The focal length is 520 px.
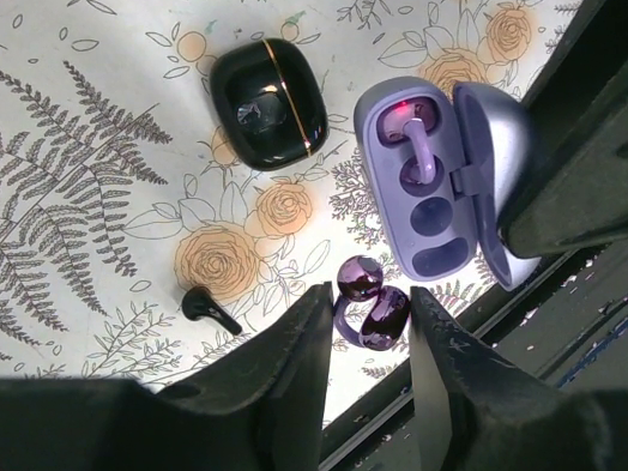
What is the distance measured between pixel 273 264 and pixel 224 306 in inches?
1.24

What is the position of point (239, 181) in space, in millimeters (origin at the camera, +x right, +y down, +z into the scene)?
(-34, -25, 246)

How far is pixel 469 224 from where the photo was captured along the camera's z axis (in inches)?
5.66

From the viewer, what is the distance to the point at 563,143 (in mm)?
113

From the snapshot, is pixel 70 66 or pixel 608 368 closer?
pixel 70 66

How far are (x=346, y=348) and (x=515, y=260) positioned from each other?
162mm

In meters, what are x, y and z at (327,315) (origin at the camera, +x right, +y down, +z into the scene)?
(0.004, 0.020, 0.127)

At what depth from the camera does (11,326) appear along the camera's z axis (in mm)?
241

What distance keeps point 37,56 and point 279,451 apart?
8.10 inches

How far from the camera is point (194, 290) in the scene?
24.8cm

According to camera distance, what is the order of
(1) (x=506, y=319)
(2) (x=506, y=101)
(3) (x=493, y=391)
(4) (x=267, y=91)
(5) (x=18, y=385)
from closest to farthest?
(5) (x=18, y=385), (3) (x=493, y=391), (2) (x=506, y=101), (4) (x=267, y=91), (1) (x=506, y=319)

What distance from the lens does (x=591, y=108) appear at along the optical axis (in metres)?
0.108

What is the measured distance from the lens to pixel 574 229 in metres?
0.122

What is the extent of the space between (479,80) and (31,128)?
0.207 m

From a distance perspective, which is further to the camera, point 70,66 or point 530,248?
point 70,66

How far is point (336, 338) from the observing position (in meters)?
0.279

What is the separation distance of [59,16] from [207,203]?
93 mm

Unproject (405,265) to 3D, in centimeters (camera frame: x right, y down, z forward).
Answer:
(2.8, 0.9, 15.5)

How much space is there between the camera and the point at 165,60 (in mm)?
226

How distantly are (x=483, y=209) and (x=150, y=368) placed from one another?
191 mm

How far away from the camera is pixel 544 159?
124 millimetres

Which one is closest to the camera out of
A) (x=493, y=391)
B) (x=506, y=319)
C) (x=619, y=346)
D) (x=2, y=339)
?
(x=493, y=391)

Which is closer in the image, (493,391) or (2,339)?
(493,391)
